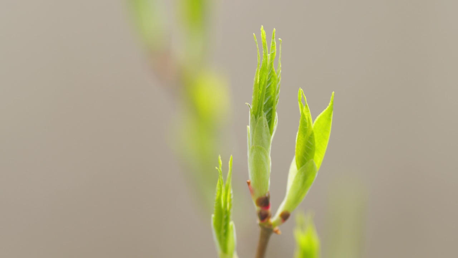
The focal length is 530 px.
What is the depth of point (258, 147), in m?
0.115
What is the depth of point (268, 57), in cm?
11.1
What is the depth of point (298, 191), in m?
0.121
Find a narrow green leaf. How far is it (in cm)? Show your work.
Location: (271, 86)
Edges: (270, 133), (274, 29)
Apparent size = sqrt((274 - 270)^2 + (133 - 29)^2) = 104 px
Physical size ≈ 2.2 cm
Depth = focal length * physical size / apparent size = 530 * 2.2 / 104 = 11.2 cm
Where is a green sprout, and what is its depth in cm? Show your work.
Location: (263, 124)
Edges: (260, 220), (263, 28)
Apparent size = sqrt((263 - 260)^2 + (220 - 28)^2) = 192 px
Physical size ≈ 4.1 cm
Depth = focal length * physical size / apparent size = 530 * 4.1 / 192 = 11.3 cm
